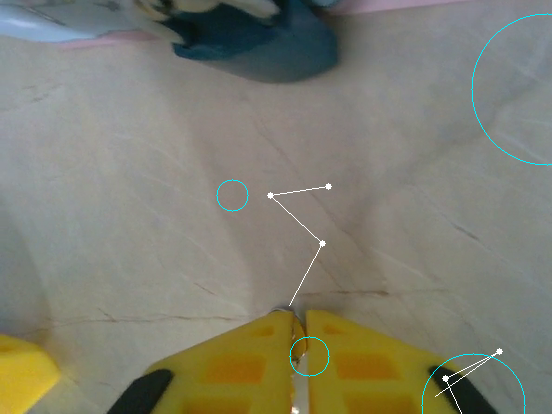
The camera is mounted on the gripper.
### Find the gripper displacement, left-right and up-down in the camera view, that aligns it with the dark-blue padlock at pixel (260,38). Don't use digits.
one centimetre to the left, seven centimetres up

